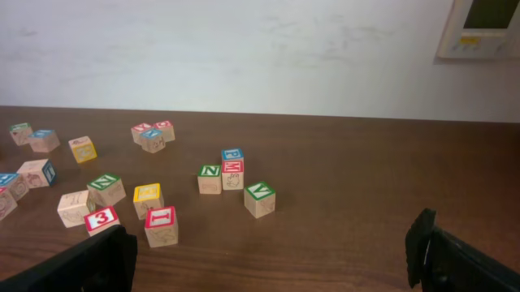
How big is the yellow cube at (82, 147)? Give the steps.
Physical size: about 4.0 cm
Edge pixels: (79, 138), (87, 160)
Size in the image = sqrt((87 - 79)^2 + (160 - 138)^2) = 23 px
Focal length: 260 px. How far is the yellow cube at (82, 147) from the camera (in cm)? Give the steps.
Distance = focal length * physical size / size in the image = 260 * 4.0 / 23 = 45.2 cm
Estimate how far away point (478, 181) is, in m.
0.405
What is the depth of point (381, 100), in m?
0.592
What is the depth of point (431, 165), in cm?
44.2
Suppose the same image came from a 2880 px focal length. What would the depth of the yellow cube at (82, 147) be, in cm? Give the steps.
Distance = focal length * physical size / size in the image = 2880 * 4.0 / 23 = 500.9 cm
